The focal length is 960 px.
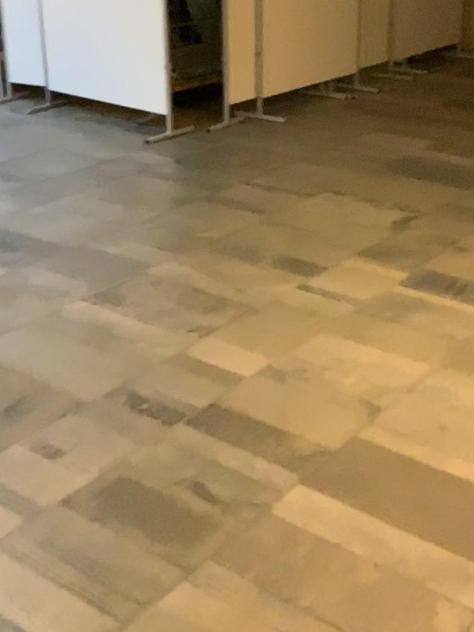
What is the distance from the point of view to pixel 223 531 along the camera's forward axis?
2.47 m

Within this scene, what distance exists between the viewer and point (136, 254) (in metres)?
4.14

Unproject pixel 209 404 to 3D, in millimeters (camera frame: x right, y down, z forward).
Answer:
(-84, 267, 3018)

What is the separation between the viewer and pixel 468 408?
2.97m

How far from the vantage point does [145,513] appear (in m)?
2.54

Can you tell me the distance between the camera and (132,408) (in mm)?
2999

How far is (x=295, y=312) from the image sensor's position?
360cm

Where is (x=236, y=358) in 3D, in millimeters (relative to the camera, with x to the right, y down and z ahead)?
(-1, 141, 3277)

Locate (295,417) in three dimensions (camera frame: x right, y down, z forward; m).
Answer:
(0.18, 0.30, 2.94)

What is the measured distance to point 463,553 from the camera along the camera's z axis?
237 centimetres

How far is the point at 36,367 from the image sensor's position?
324 centimetres

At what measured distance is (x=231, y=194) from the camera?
4.84 m
